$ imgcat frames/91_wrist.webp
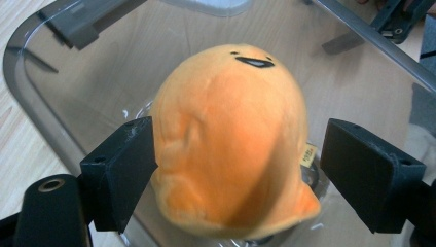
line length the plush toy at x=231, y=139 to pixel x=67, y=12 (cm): 12.2
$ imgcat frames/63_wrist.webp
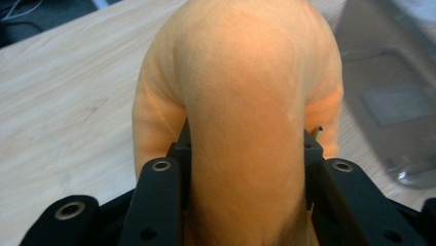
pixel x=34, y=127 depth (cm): 28.6
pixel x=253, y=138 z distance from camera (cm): 6.8
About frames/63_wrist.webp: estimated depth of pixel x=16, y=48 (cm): 35.9
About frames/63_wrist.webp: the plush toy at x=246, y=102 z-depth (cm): 6.8
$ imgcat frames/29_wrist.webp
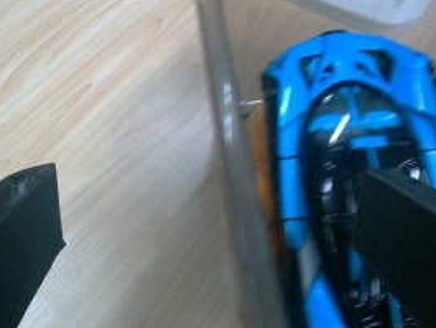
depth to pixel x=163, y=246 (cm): 24.0
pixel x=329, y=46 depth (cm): 18.9
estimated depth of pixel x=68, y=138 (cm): 27.1
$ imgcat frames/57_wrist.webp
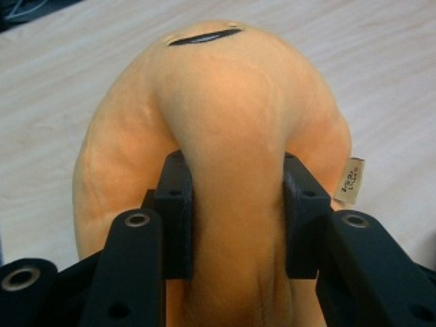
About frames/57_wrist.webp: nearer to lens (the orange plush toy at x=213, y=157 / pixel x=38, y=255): orange plush toy at x=213, y=157
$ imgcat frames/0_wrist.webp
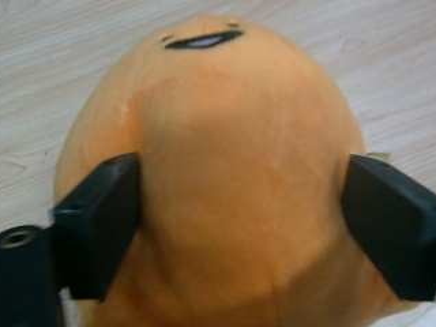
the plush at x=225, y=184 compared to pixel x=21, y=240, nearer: pixel x=21, y=240
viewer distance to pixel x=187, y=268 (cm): 9.4
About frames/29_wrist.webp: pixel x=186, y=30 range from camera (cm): 33.4
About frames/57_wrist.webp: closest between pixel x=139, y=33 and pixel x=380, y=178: pixel x=380, y=178
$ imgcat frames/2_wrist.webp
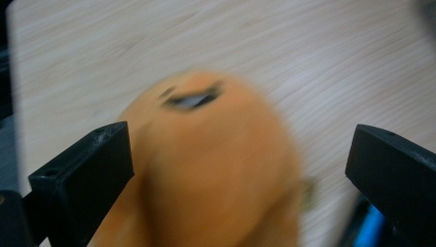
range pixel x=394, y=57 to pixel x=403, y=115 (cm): 6.4
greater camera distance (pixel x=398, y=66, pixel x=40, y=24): pixel x=40, y=24
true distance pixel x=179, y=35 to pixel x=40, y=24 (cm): 21.5
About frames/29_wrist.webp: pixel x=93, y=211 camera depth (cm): 24.6
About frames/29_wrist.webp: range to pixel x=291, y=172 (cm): 16.8
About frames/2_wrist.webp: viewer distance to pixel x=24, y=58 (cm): 29.0
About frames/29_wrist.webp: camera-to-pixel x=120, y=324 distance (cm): 21.5
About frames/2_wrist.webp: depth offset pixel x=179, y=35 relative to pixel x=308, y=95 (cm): 5.7
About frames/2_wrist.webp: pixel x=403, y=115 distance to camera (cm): 19.0
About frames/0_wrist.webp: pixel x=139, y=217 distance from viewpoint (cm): 9.9
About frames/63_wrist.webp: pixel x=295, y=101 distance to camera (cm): 7.2
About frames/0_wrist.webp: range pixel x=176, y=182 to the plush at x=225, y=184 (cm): 1.6
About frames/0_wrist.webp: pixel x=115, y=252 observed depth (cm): 7.7
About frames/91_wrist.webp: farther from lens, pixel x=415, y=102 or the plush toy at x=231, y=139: pixel x=415, y=102
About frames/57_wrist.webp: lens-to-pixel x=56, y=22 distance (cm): 36.8
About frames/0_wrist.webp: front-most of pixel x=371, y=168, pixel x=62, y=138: pixel x=371, y=168
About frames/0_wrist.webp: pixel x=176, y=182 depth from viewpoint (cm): 9.9
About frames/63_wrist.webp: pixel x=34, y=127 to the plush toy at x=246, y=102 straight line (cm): 33.0
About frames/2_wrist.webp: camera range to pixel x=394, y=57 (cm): 21.4
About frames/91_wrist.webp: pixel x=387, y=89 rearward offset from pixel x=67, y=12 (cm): 12.7
